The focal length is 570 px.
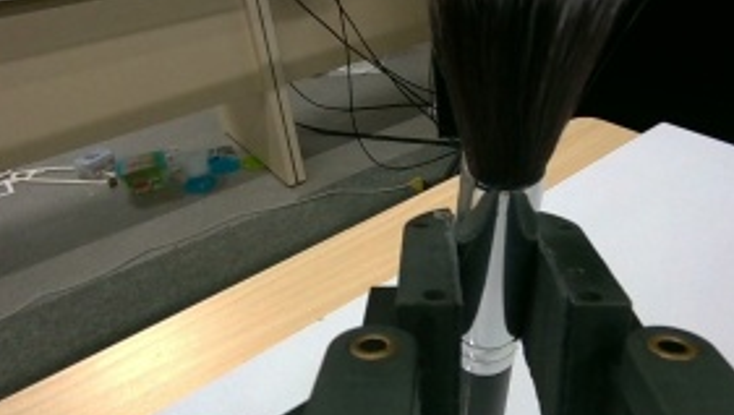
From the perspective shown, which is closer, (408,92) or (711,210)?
(711,210)

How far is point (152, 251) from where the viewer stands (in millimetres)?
1724

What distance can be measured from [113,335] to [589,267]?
1.53 meters

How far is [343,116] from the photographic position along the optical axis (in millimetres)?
2252

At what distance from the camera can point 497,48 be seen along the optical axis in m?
0.07

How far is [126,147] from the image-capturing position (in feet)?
7.19

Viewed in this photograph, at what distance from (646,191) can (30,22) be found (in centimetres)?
139.2

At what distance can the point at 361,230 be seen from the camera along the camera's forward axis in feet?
1.61

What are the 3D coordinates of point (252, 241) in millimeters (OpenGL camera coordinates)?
(-328, -99, -1706)

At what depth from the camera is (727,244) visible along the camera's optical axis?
1.217 ft

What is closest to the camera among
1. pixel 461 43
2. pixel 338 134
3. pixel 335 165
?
pixel 461 43

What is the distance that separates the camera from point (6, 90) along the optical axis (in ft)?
4.59

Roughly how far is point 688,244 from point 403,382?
1.265ft

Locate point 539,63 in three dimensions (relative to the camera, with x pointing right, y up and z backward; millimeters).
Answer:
(23, 20, -75)

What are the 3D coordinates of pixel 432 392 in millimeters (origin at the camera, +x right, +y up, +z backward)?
(9, -26, -79)

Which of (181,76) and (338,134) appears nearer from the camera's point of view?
(181,76)

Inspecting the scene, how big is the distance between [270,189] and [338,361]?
1894 millimetres

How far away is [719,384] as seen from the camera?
0.06 metres

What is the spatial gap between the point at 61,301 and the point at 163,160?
0.62 meters

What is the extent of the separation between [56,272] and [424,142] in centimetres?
118.7

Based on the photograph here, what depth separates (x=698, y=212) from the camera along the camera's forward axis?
15.90 inches

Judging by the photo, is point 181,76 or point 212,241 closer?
point 181,76

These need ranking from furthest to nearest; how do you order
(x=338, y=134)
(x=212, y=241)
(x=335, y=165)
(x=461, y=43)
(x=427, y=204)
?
(x=338, y=134) → (x=335, y=165) → (x=212, y=241) → (x=427, y=204) → (x=461, y=43)
